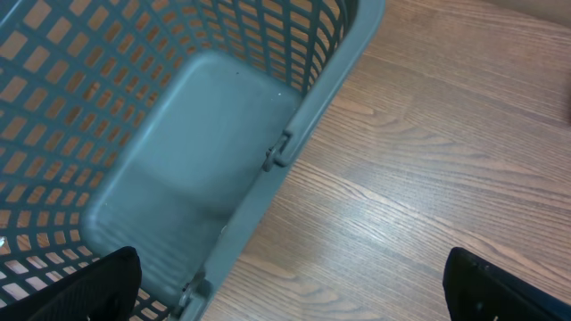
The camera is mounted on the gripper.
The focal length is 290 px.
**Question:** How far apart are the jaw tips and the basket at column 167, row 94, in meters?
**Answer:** 0.444

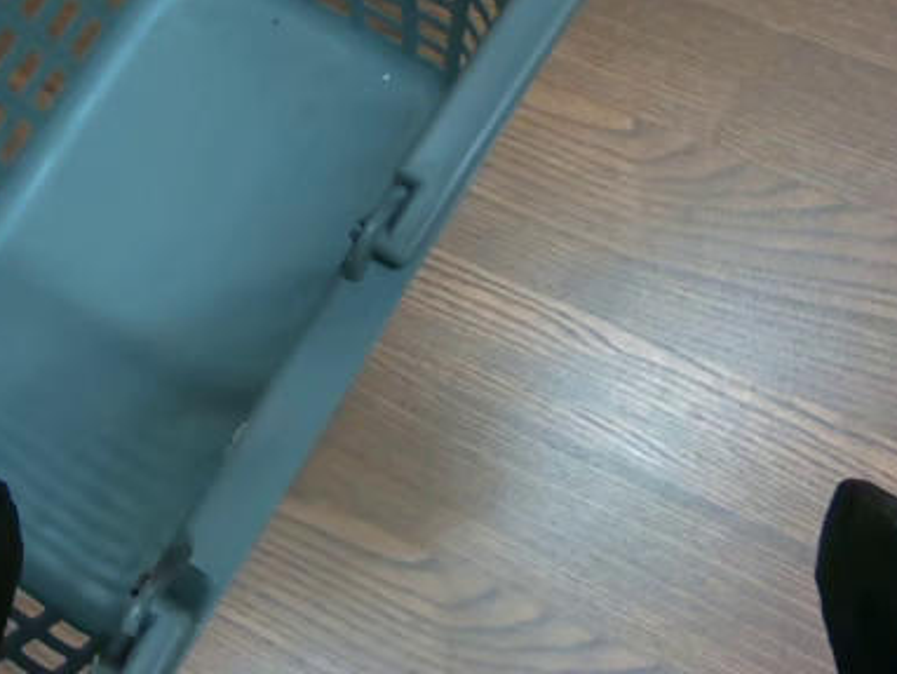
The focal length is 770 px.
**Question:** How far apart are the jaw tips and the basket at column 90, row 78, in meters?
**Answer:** 0.441

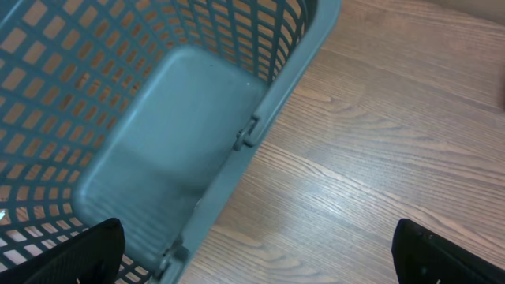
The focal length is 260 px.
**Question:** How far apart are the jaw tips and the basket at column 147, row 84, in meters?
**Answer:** 0.444

